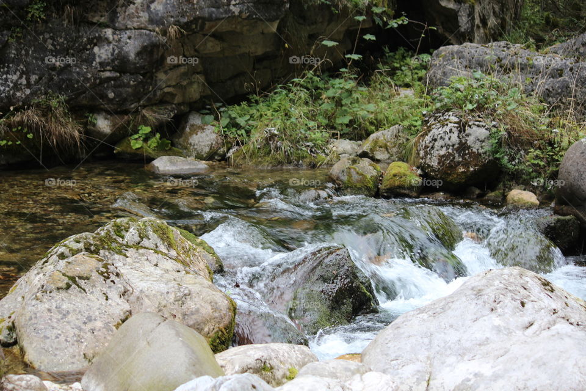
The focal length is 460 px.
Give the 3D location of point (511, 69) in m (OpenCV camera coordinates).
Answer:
(4.14, -2.37, 8.73)

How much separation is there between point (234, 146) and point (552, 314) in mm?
7007

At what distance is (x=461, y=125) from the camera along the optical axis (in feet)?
23.6

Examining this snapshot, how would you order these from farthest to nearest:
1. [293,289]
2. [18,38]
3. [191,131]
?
1. [191,131]
2. [18,38]
3. [293,289]

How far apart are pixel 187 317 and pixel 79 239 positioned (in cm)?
98

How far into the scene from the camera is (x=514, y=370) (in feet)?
6.48

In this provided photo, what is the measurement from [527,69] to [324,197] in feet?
16.2

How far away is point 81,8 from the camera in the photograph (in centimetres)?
735

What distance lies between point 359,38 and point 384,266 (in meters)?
8.16

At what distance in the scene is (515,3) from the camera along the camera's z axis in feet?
42.5

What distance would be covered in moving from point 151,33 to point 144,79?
2.57 ft

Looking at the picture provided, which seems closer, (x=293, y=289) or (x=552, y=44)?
(x=293, y=289)

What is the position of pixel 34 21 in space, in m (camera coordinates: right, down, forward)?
(-3.97, -2.68, 7.09)

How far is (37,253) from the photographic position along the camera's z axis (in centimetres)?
414

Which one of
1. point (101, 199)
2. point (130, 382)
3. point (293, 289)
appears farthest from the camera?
point (101, 199)

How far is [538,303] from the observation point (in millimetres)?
2492

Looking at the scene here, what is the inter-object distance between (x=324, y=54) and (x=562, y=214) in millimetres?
6398

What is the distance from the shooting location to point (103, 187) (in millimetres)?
6531

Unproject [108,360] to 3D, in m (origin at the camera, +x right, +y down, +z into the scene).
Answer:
(-0.90, 0.81, 2.26)

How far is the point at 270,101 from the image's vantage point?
955cm

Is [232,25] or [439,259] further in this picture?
[232,25]

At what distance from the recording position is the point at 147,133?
27.8ft

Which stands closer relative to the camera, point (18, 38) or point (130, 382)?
point (130, 382)
